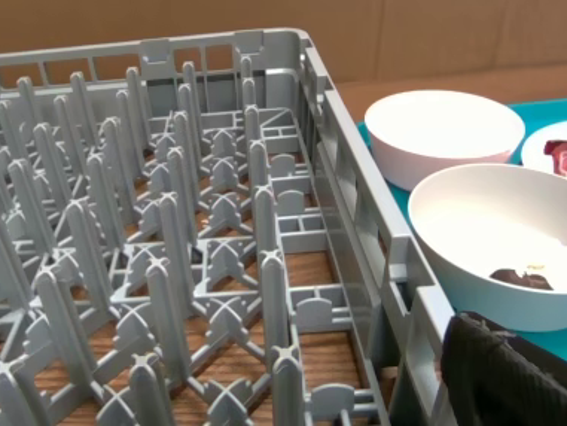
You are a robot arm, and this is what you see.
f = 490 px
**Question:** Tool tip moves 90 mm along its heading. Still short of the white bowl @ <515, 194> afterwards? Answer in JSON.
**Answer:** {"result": true}

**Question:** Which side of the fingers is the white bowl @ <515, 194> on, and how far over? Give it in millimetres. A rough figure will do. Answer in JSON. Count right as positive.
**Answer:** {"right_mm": 208}

